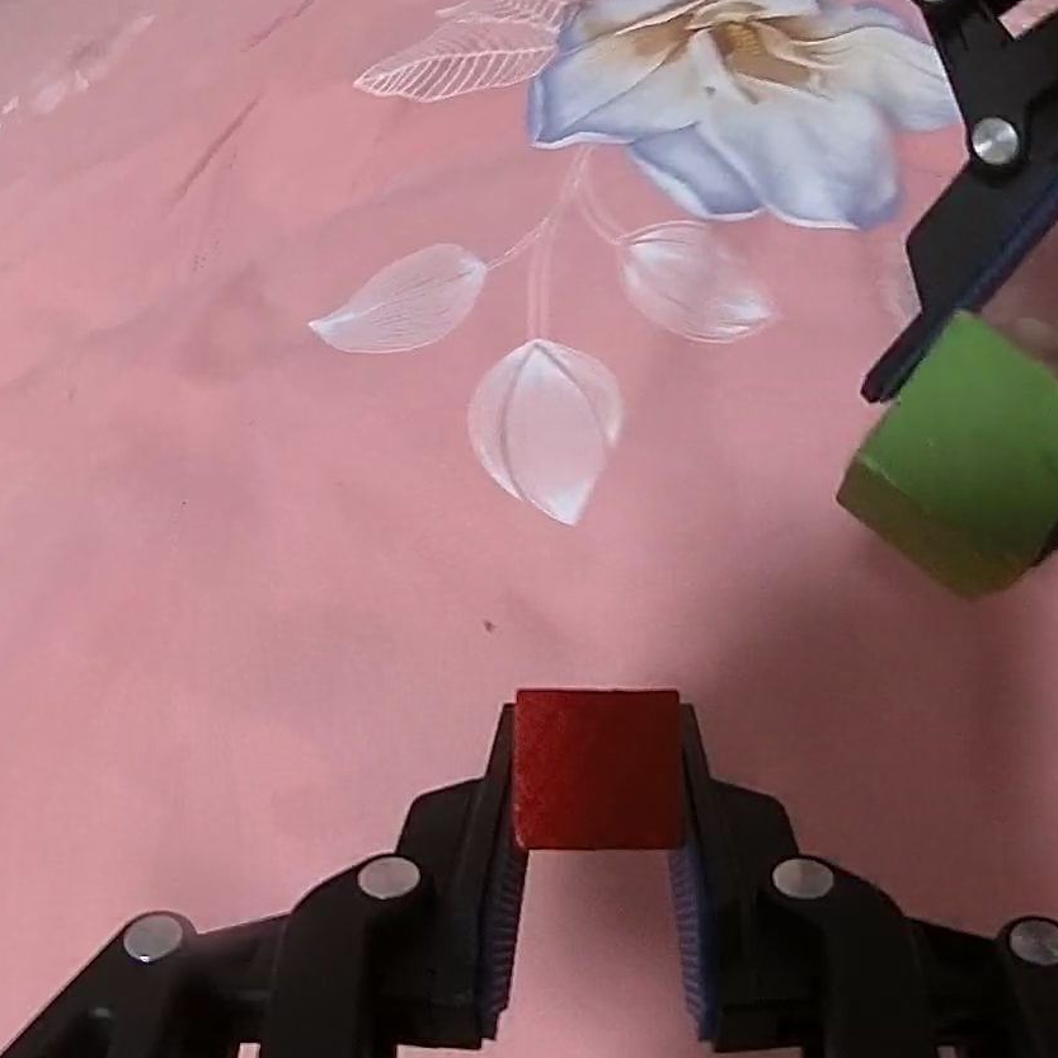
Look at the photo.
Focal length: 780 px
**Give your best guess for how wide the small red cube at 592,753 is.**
0.020 m

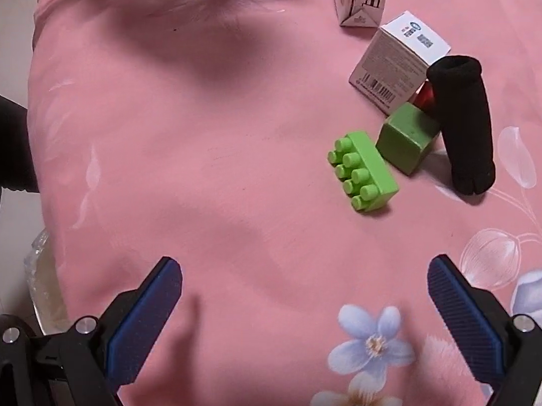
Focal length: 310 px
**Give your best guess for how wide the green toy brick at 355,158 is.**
0.027 m

